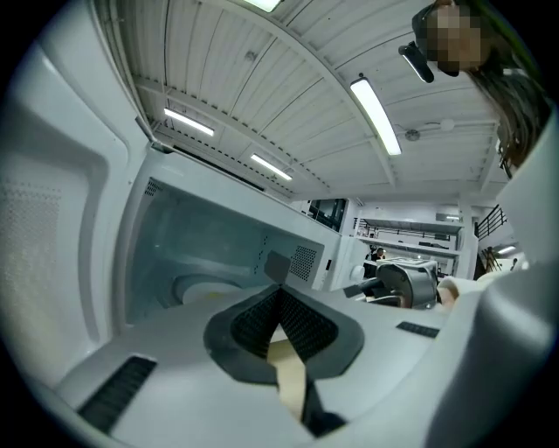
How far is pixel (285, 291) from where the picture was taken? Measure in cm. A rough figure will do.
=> 9 cm
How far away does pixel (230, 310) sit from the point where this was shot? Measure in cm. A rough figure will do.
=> 7 cm
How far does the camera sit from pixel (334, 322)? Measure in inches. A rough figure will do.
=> 2 in
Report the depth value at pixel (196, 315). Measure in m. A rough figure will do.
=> 0.06 m
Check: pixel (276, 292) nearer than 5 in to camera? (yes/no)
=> Yes
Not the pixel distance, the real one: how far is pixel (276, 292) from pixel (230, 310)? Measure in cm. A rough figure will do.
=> 4 cm
